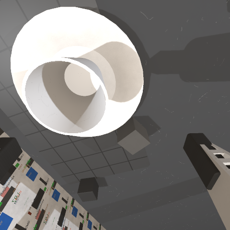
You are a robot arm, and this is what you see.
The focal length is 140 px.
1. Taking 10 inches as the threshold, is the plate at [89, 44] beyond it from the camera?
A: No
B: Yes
A
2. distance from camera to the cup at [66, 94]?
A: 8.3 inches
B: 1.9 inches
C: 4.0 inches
A
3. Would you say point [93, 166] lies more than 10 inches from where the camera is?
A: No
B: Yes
B
